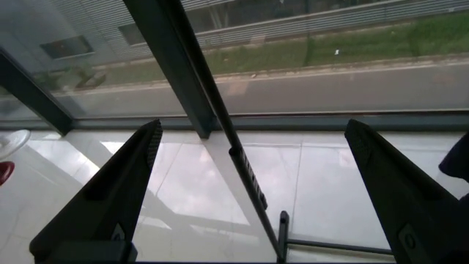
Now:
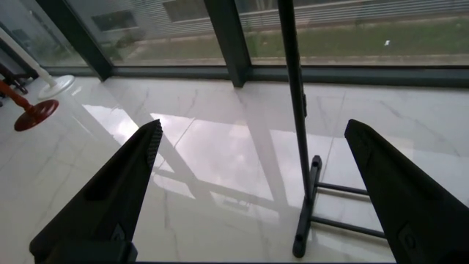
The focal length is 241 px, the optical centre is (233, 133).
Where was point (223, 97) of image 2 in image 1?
[192, 148]
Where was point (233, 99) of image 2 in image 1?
[201, 150]
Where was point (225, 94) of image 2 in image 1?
[193, 146]
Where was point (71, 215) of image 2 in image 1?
on the gripper
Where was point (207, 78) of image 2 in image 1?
[172, 127]
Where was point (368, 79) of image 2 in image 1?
[320, 122]
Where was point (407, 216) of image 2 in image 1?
on the gripper
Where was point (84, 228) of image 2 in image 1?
on the gripper
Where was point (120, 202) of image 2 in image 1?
on the gripper
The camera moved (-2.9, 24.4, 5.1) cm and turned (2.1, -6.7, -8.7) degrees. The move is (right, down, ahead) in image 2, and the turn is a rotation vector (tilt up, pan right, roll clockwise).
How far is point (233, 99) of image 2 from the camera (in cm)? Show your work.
In image 1: (201, 150)
Lens distortion: small
With the camera's turn undone = (201, 150) rotated by (-2.1, 6.7, 8.7) degrees = (226, 156)
Shift in y = 156 - 99 = 57 px
Pixels from centre = 156 - 133 = 23 px
Depth = (focal length × move down - pixels from centre × move ahead) / shift = (241 × 24.4 - 23 × 5.1) / 57 = (5880.4 - 117.3) / 57 = 5763.1 / 57 = 101.1 cm
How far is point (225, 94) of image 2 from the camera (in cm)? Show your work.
In image 1: (193, 146)
Lens distortion: small
With the camera's turn undone = (193, 146) rotated by (-2.1, 6.7, 8.7) degrees = (219, 151)
Shift in y = 151 - 94 = 57 px
Pixels from centre = 151 - 133 = 18 px
Depth = (focal length × move down - pixels from centre × move ahead) / shift = (241 × 24.4 - 18 × 5.1) / 57 = (5880.4 - 91.8) / 57 = 5788.6 / 57 = 101.6 cm
